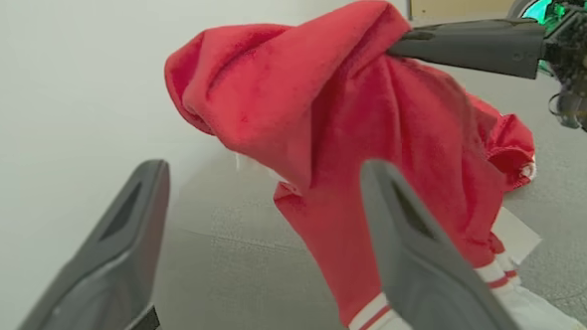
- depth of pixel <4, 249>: 0.699 m
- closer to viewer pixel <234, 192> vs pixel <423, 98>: pixel <423, 98>
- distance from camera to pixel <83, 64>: 0.772 m
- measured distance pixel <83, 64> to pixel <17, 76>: 0.112 m
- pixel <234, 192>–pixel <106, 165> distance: 0.268 m
